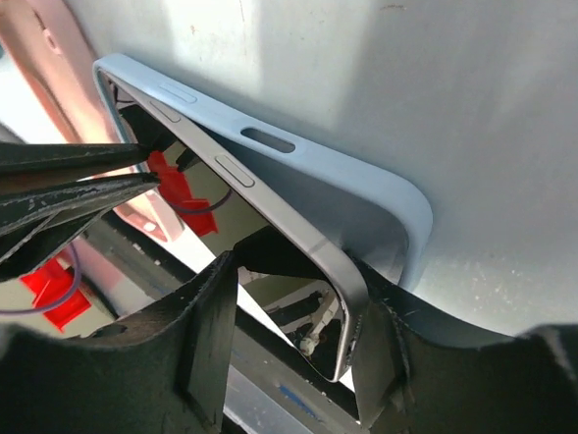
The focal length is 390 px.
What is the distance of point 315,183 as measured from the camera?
126 mm

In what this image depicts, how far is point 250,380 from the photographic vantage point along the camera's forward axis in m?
0.40

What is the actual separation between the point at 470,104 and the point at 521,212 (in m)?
0.03

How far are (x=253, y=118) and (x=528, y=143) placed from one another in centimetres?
7.9

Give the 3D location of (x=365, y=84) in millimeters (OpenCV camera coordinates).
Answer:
(19, -34, 97)

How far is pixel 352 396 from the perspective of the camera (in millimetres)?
264

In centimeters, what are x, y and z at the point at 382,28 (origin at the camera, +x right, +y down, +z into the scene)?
(2.1, -4.2, 8.5)

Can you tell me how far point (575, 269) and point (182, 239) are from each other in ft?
0.74

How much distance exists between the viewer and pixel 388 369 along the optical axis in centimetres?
7.7

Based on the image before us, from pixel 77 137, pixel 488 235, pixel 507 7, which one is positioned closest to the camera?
pixel 507 7

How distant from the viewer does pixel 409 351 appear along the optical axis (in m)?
0.06

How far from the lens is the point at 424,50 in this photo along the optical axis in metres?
0.08

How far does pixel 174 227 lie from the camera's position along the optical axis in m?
0.24

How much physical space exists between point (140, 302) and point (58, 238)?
1.320 ft

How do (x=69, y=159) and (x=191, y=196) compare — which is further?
(x=191, y=196)

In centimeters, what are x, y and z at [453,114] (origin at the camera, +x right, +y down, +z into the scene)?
(3.8, -2.4, 8.7)

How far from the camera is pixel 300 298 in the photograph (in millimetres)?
147

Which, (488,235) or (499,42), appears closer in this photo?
(499,42)

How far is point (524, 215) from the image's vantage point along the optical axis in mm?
92

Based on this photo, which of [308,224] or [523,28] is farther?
[308,224]

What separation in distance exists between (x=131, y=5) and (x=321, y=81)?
0.08m

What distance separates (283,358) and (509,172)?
9.71 inches

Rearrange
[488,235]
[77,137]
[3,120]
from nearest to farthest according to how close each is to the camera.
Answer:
[488,235]
[77,137]
[3,120]
